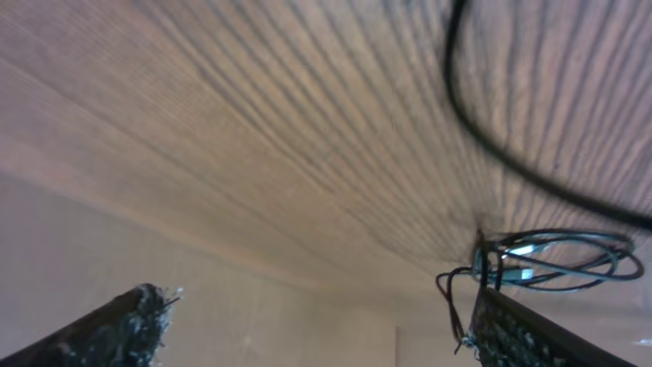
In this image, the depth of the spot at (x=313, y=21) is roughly 12.7 centimetres.
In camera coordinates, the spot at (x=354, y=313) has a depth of 87.7 centimetres.
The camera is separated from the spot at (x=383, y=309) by 77.6 centimetres.
